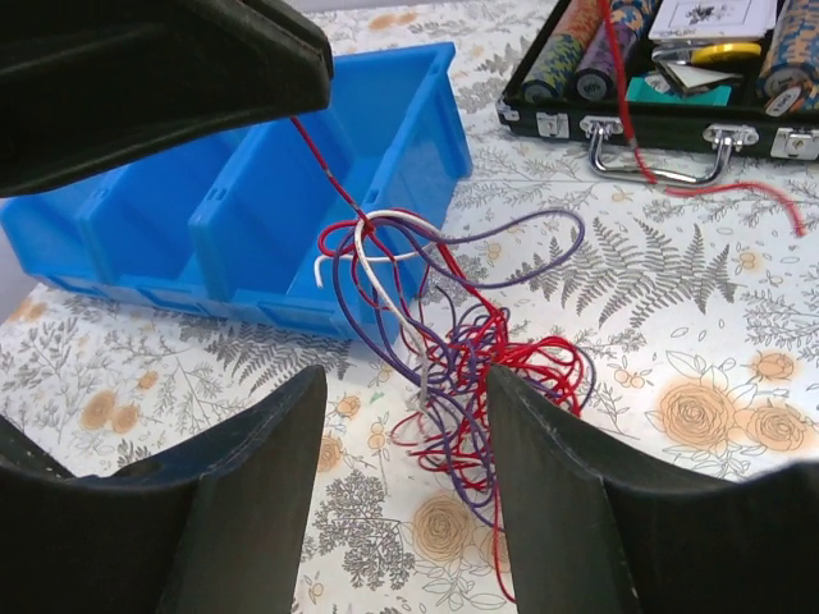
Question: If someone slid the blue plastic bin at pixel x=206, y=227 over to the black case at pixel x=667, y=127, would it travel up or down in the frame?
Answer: Up.

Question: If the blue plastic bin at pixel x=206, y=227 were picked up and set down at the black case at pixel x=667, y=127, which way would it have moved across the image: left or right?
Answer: Right.

